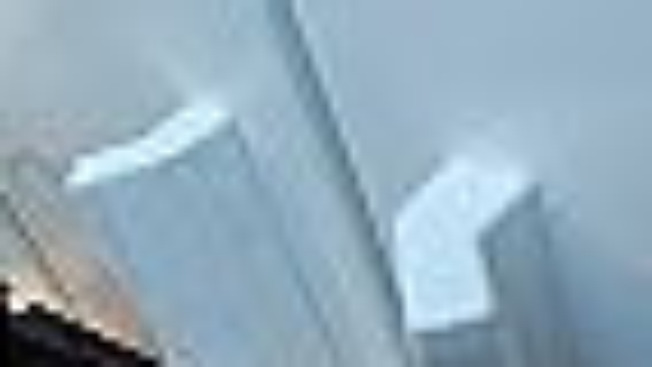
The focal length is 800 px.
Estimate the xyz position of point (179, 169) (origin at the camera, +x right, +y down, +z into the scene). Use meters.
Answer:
(-0.028, -0.003, 0.153)

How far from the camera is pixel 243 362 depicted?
17.5cm

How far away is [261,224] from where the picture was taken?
0.533 ft

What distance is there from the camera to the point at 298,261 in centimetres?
16.7

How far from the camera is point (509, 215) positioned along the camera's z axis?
4.25 inches

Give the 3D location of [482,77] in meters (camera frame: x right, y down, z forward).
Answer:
(0.021, -0.014, 0.106)

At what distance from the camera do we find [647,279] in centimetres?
10.6

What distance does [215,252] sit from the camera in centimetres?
16.2

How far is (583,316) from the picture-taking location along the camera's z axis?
11.9 centimetres

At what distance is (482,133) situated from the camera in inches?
4.41

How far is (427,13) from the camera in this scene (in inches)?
4.22
